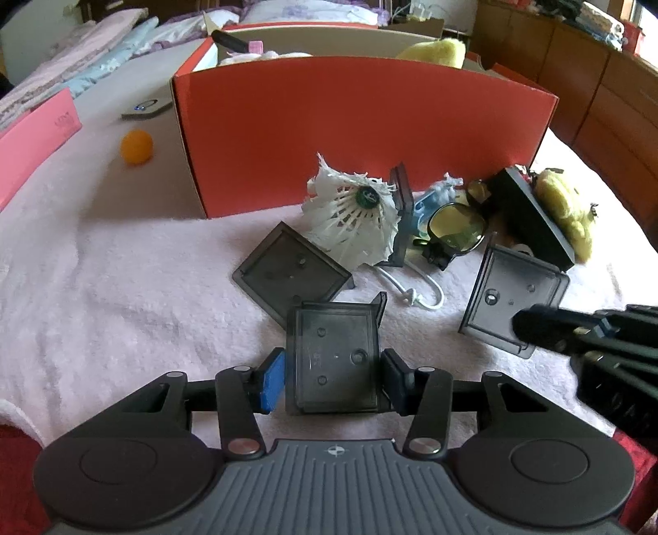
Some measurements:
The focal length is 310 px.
the orange ball-the black case closer to camera: the black case
the white shuttlecock breadth: 5.9 centimeters
which farther the red box or the white shuttlecock: the red box
the upright plate depth value: 17.6 centimeters
line length the white shuttlecock at column 353, row 218 to the black case at column 534, row 218: 14.6 centimeters
